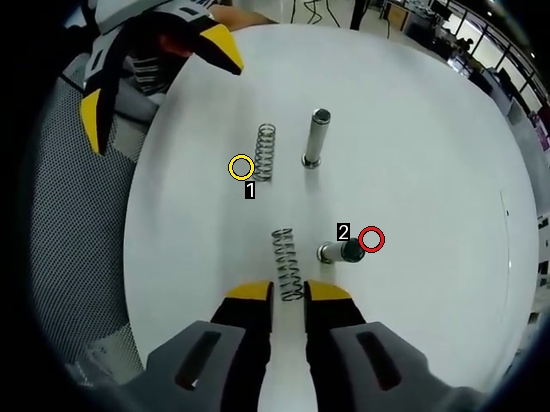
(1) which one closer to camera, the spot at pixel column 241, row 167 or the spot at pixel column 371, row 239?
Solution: It looks like the spot at pixel column 371, row 239 is nearer.
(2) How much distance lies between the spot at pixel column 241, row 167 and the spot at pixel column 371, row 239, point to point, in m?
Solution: I'd say 0.125 meters.
